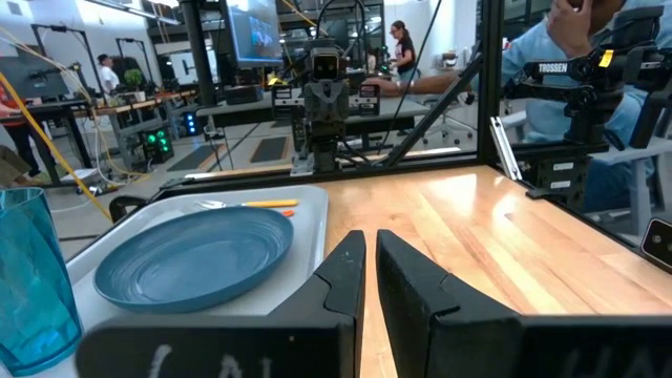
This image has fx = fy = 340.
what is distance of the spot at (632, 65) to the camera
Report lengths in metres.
The camera is 0.601 metres from the spot at (632, 65).
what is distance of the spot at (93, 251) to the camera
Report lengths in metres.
The camera is 0.503 metres from the spot at (93, 251).
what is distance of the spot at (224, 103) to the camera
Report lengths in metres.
The camera is 1.205 metres from the spot at (224, 103).
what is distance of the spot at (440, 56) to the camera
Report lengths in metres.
The camera is 5.089 metres from the spot at (440, 56).
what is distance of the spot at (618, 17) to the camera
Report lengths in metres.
The camera is 0.643 metres from the spot at (618, 17).
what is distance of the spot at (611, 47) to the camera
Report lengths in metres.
The camera is 0.658 metres from the spot at (611, 47).
